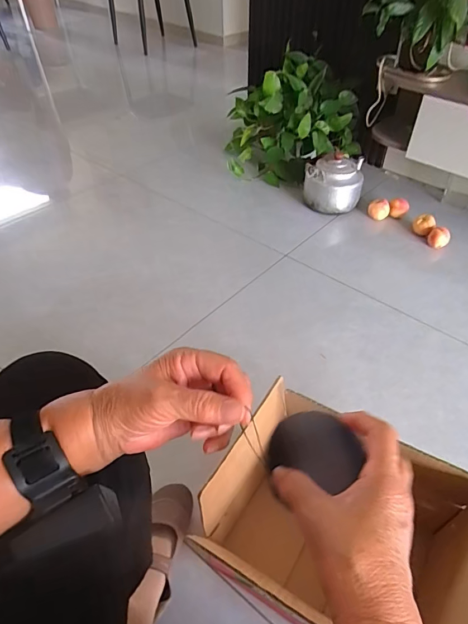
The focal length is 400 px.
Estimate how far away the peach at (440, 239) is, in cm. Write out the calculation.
Opposite edges: (426, 238), (450, 238)
Physical span ≈ 8.1 cm
Span in the image = 450 − 426 = 24 px
Depth = focal length × physical span ÷ span in the image = 400 × 8.1 ÷ 24 = 135.0 cm
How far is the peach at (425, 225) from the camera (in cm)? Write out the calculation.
Opposite edges: (432, 215), (415, 234)
Physical span ≈ 8.7 cm
Span in the image = √((432 − 415)² + (234 − 215)²) = 25 px
Depth = focal length × physical span ÷ span in the image = 400 × 8.7 ÷ 25 = 139.2 cm
